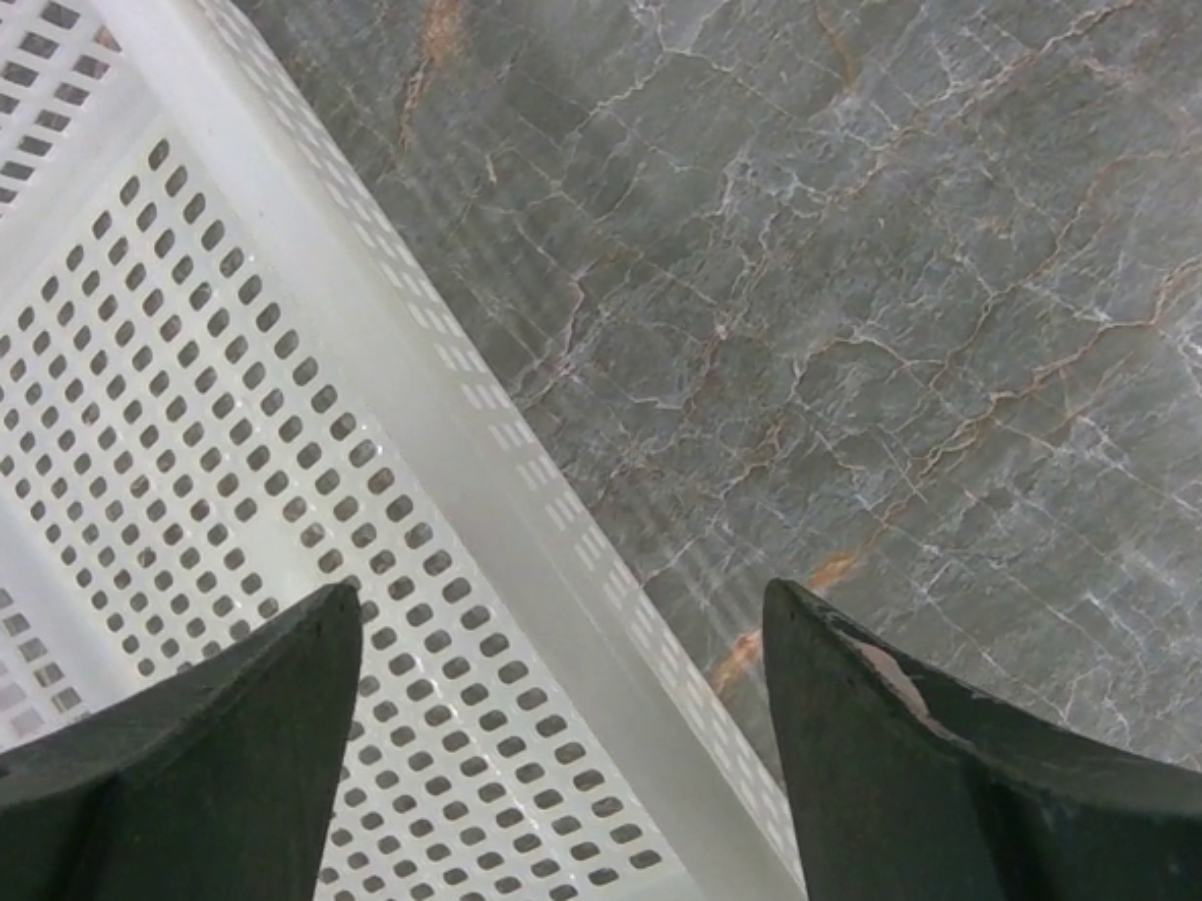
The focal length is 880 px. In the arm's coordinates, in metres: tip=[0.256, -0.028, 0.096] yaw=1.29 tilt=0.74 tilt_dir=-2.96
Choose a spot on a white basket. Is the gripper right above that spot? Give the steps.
White basket: at (102, 405)
Spot straight below the gripper: (557, 600)
Error right in the image ≈ -0.192 m
Error up in the image ≈ 0.015 m
Image right, in the arm's axes = (cos(yaw), sin(yaw)) = (cos(1.29), sin(1.29)) = (0.277, 0.961)
Image up, in the arm's axes = (-sin(yaw), cos(yaw)) = (-0.961, 0.277)
Move = error right · image right + error up · image up = -0.192 · (0.277, 0.961) + 0.015 · (-0.961, 0.277) = (-0.068, -0.180) m
New position = tip + move = (0.256, -0.028) + (-0.068, -0.180) = (0.188, -0.208) m
Distance to move = √((-0.068)² + (-0.180)²) = 0.192 m
Lined up (within 0.02 m)? 0.192 ≥ 0.02, so no
